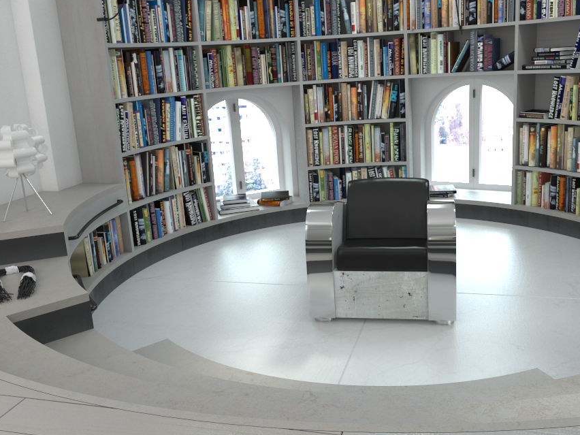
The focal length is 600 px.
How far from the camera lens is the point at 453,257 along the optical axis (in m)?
3.21

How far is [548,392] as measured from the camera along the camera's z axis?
202cm

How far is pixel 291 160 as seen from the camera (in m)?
5.82

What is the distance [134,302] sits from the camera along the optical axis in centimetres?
397

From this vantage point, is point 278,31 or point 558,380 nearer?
point 558,380

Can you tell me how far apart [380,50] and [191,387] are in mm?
3950

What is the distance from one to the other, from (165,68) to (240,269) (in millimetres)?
1691

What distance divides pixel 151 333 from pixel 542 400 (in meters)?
2.37

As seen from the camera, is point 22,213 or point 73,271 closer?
point 22,213

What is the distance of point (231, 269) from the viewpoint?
4479 mm

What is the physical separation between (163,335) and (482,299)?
6.26 ft

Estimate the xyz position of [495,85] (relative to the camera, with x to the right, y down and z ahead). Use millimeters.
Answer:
(1843, -1186, 5362)

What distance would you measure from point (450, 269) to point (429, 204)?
370mm

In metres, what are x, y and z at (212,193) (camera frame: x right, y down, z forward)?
(-0.66, -0.20, 5.16)

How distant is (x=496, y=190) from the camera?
560 cm

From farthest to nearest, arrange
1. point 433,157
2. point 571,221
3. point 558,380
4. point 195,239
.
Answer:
point 433,157 > point 195,239 > point 571,221 > point 558,380

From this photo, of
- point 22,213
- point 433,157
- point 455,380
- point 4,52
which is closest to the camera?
point 455,380

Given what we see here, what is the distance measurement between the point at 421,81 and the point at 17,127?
11.8 feet

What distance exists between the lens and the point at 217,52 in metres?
5.09

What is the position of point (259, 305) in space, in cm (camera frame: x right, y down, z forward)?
(-19, 55, 379)

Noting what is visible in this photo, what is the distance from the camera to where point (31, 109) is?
13.4 feet

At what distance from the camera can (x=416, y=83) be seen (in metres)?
5.58

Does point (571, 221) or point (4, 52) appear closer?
point (4, 52)
